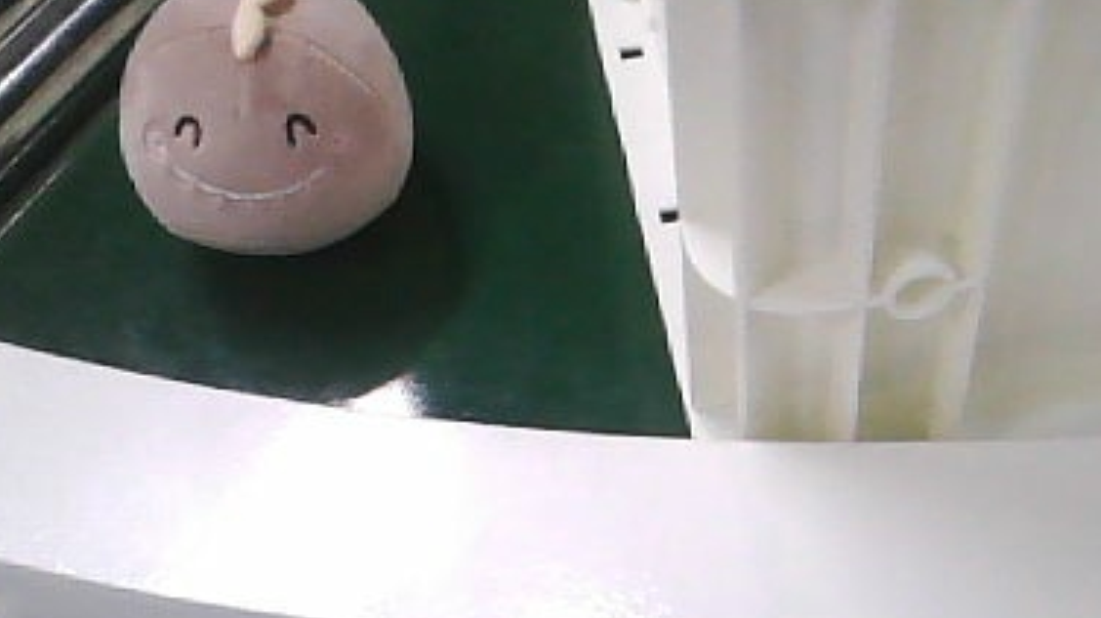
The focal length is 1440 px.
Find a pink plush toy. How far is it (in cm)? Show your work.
Pixel: (265, 106)
Opposite edges: (130, 168), (390, 55)
Apparent size = √((390 − 130)² + (168 − 55)²) = 283 px
Physical size ≈ 8.1 cm
Depth = focal length × physical size / apparent size = 1440 × 8.1 / 283 = 41.2 cm
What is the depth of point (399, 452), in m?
0.365
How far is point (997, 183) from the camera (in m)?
0.304
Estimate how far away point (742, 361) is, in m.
0.343
